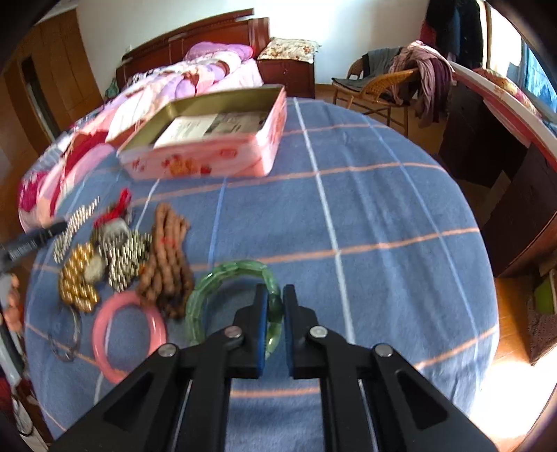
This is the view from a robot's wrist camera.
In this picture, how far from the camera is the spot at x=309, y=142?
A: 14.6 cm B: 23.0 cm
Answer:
B: 23.0 cm
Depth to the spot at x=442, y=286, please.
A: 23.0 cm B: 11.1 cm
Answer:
B: 11.1 cm
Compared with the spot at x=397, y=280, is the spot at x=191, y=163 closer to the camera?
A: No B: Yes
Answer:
A: No
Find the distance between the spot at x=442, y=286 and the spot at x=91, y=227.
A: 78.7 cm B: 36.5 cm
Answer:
B: 36.5 cm
